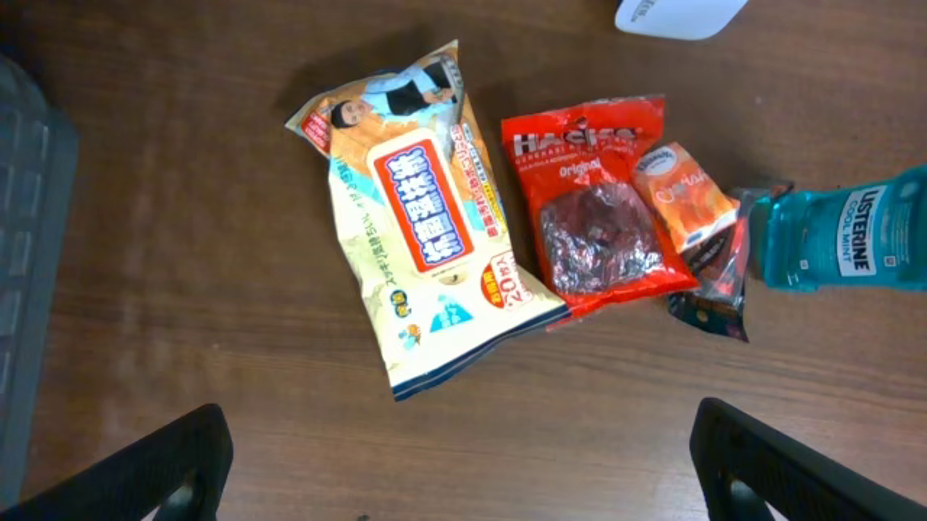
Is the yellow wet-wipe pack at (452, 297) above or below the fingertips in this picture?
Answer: Above.
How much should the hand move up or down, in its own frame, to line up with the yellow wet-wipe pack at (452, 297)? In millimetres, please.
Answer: Down: 95 millimeters.
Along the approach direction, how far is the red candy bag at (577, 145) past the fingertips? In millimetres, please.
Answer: 266 millimeters.
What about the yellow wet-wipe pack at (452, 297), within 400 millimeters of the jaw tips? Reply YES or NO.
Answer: YES.
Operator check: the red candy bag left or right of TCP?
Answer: Right.
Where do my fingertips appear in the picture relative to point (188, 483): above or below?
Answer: Above.
